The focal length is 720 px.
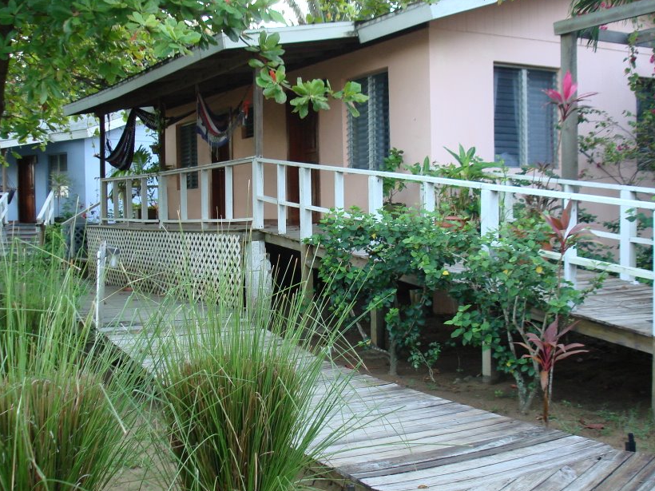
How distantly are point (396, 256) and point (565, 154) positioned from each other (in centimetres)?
297

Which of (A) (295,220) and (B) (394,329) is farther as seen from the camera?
(A) (295,220)

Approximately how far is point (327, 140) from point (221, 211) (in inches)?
136

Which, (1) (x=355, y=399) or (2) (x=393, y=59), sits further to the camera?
(2) (x=393, y=59)

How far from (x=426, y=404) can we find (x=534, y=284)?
48.3 inches

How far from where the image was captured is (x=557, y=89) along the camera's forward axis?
9.80 meters

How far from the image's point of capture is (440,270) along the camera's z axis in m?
6.11

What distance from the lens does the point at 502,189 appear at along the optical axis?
613 cm

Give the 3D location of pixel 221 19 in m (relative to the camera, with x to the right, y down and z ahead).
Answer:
(-0.94, -2.01, 6.34)

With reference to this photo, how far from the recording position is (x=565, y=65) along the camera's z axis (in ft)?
26.6

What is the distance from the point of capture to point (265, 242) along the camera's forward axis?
9.60m

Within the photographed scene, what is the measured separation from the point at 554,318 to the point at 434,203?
220 centimetres

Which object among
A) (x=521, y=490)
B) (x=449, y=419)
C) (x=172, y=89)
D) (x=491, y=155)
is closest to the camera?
(x=521, y=490)

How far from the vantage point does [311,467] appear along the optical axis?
4.15 meters

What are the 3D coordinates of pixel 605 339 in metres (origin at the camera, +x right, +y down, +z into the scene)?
(2.16, 0.73, 5.59)

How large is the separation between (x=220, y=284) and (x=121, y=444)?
0.76m

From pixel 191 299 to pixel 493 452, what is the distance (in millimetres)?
2406

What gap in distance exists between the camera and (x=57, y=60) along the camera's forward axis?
6.48 m

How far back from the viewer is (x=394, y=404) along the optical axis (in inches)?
214

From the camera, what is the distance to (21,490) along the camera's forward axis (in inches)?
102

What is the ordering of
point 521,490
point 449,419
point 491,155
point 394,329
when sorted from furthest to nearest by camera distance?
point 491,155
point 394,329
point 449,419
point 521,490

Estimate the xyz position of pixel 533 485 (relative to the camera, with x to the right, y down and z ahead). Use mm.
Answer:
(1102, 1288, 3876)

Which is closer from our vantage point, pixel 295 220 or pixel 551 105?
pixel 551 105
